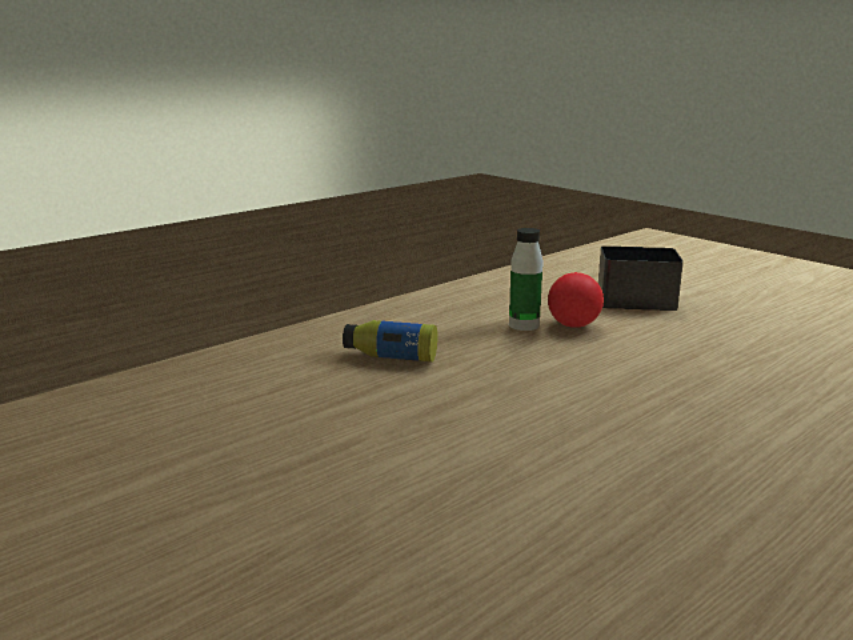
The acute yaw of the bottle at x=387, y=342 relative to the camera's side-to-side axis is 13°.
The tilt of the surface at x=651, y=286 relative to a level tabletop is 90°.
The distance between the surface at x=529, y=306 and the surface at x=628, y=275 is 177 millimetres.
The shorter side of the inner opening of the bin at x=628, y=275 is 77 millimetres.
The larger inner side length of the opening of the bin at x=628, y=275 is 107 millimetres.
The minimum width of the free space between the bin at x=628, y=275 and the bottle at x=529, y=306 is 124 millimetres.
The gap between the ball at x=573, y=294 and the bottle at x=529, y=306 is 9 millimetres.
